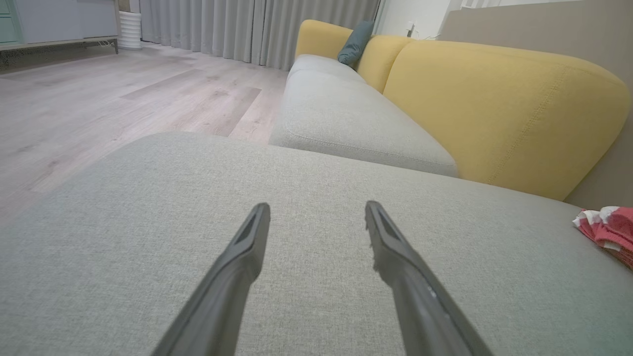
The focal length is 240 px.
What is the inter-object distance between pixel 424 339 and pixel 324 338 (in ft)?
0.49

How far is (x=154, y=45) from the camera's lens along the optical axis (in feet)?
10.15

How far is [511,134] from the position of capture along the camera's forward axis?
618mm

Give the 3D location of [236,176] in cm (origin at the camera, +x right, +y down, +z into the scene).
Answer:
(-11.0, -1.7, 33.2)

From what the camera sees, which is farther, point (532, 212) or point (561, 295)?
point (532, 212)

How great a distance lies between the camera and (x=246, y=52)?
3376 mm

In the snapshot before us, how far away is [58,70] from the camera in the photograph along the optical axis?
5.232 ft

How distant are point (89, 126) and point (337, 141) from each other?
120.5 cm

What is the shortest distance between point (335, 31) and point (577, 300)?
110.62 inches

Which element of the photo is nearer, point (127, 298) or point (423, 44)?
point (127, 298)

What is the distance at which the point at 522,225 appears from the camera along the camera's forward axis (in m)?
0.37

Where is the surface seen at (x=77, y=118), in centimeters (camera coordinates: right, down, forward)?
(-114.8, -33.9, 111.0)

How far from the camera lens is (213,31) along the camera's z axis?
3.22m

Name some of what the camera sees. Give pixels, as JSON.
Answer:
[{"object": "garment", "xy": [606, 227]}]

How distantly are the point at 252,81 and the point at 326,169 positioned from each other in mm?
2456

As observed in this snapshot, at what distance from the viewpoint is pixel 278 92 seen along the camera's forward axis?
234.3cm

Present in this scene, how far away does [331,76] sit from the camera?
4.707 ft

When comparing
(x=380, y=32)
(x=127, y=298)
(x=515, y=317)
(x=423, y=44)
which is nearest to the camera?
(x=127, y=298)
